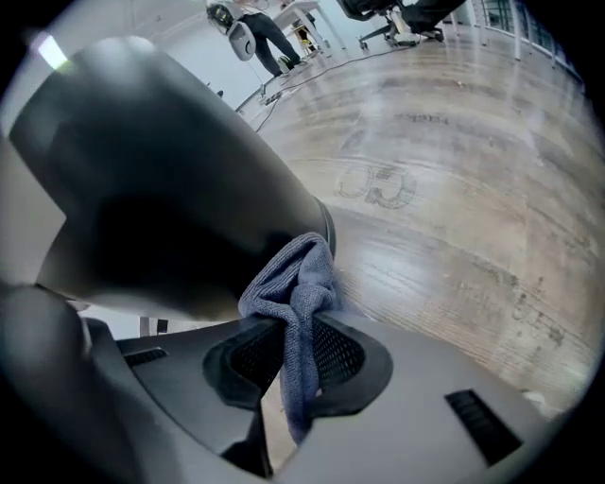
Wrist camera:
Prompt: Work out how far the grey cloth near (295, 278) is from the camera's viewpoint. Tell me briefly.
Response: I'd estimate 106mm.

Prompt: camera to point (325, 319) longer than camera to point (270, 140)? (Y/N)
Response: N.

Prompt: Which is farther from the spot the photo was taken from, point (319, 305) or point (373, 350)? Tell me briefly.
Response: Point (319, 305), it's more distant.

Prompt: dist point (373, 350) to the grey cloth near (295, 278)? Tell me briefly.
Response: ~71mm

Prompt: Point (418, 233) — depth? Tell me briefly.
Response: 130mm, roughly.

